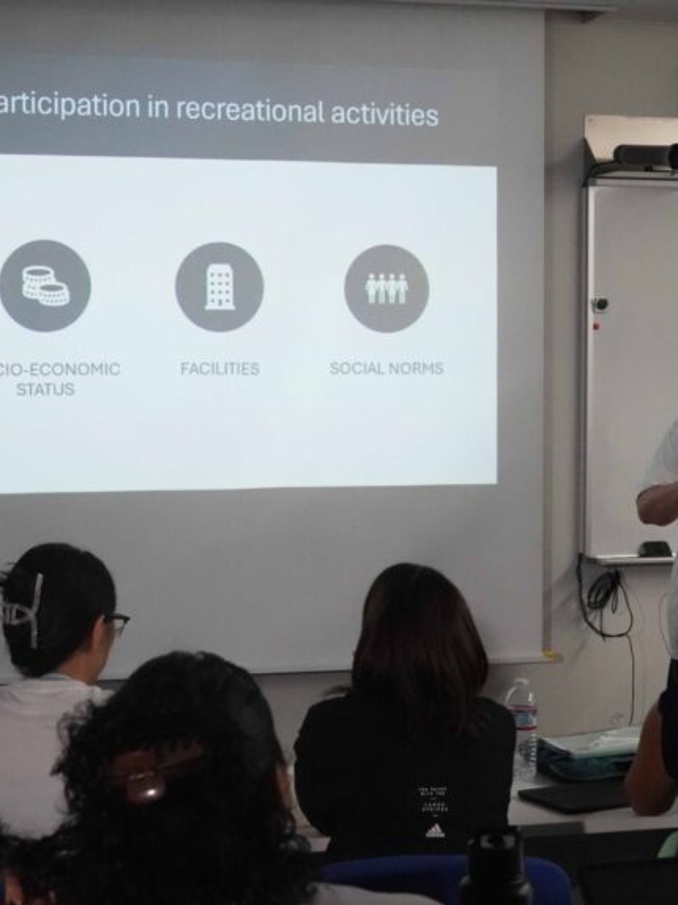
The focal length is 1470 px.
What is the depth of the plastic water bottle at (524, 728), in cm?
346.4
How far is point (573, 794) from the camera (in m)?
3.045
